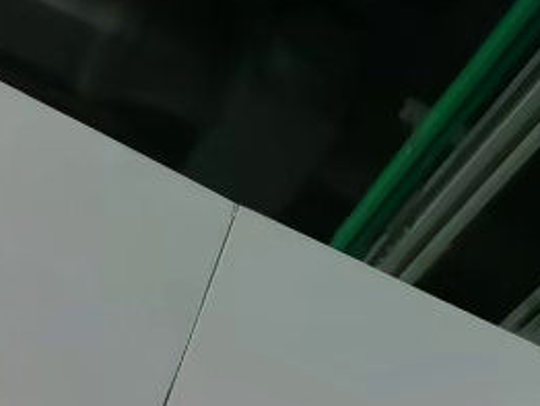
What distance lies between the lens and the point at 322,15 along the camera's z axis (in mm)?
2759

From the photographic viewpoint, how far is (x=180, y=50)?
2961 mm

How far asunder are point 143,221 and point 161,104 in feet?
7.024

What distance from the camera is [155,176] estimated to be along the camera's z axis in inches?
40.41

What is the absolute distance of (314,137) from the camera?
3058 millimetres

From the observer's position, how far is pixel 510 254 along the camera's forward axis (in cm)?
319.4

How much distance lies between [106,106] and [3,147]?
221.1 centimetres

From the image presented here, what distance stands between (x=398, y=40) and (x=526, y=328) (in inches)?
40.81

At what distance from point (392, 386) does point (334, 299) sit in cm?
8.6

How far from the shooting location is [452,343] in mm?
1063

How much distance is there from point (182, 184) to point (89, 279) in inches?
4.79

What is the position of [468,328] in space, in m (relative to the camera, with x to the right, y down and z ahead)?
(0.173, 0.110, 1.077)

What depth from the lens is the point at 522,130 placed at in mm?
2643

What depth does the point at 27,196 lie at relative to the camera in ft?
3.192

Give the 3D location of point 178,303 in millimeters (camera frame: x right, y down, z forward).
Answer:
(-71, 78, 978)

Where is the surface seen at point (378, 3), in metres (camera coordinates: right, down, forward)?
(0.234, -0.434, 2.691)

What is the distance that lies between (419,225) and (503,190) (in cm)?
23.8

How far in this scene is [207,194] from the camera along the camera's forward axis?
1.038 metres
